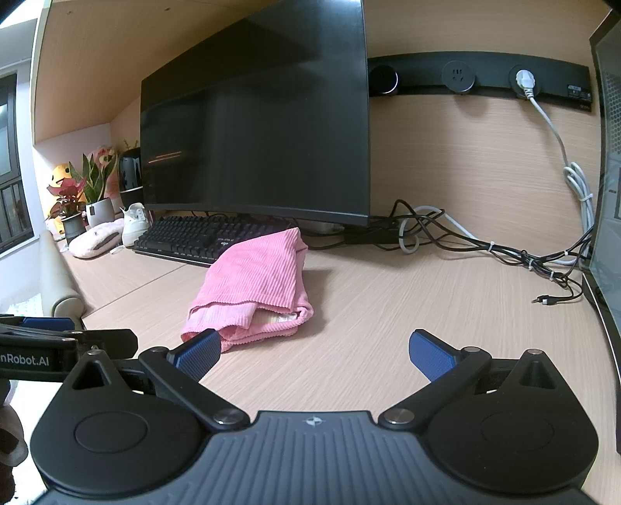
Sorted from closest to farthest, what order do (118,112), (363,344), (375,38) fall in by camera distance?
(363,344) < (375,38) < (118,112)

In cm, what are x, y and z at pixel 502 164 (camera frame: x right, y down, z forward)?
(33.0, -18.2, 41.4)

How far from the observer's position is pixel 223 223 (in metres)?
0.60

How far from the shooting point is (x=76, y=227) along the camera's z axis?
81.9 cm

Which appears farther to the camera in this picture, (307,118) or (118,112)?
(118,112)

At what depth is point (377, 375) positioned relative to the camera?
0.865ft

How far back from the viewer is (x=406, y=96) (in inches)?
18.20

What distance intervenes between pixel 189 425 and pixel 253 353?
268mm

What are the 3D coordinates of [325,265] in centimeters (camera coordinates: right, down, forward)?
(1.7, -0.5, 49.6)

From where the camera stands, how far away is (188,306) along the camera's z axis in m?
0.41

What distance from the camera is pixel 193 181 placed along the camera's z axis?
0.60 meters

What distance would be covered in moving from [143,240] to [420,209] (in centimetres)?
65.3

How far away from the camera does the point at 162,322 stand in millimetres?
379

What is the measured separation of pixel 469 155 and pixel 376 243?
0.24 metres

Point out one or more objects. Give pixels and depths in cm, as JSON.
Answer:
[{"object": "black socket strip", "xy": [481, 82], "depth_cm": 36.2}]

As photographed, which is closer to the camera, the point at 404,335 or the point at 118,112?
the point at 404,335

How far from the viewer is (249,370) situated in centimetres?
28.5

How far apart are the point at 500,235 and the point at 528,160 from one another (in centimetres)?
15.1
